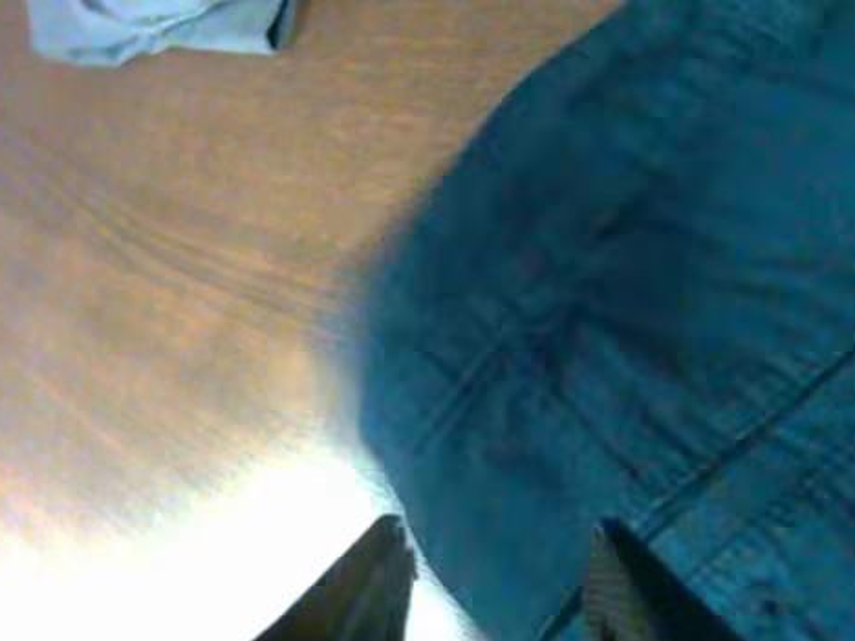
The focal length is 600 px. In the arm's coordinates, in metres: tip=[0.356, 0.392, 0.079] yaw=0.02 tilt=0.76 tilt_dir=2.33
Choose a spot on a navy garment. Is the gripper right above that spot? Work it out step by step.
Navy garment: pixel (727, 317)
Where the gripper would land: (661, 478)
Gap right in the image ~ 0.019 m
Gap up in the image ~ 0.045 m
Image right, in the arm's axes = (cos(yaw), sin(yaw)) = (cos(0.02), sin(0.02)) = (1.000, 0.020)
Image up, in the arm's axes = (-sin(yaw), cos(yaw)) = (-0.020, 1.000)
Move = gap right * image right + gap up * image up = 0.019 * (1.000, 0.020) + 0.045 * (-0.020, 1.000) = (0.018, 0.045) m
New position = tip + move = (0.356, 0.392) + (0.018, 0.045) = (0.374, 0.437) m
Distance to move = sqrt(0.018**2 + 0.045**2) = 0.048 m
Lined up (within 0.02 m)? 0.048 >= 0.02, so no
